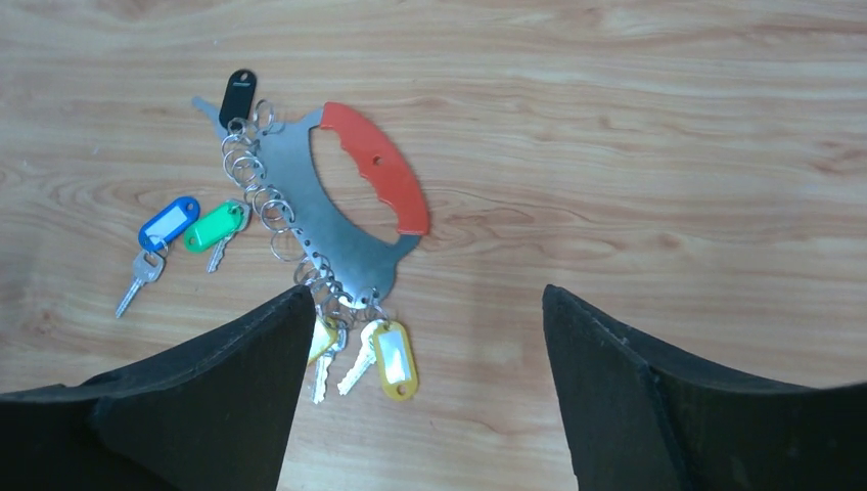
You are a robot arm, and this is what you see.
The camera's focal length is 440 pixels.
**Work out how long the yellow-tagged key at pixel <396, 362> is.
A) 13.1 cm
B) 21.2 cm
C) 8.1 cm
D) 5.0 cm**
D

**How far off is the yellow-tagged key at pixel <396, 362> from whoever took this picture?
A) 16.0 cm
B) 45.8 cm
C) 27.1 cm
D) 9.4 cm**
C

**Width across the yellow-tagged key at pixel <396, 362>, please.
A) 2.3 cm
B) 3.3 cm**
A

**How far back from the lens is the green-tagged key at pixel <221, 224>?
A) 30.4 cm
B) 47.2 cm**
A

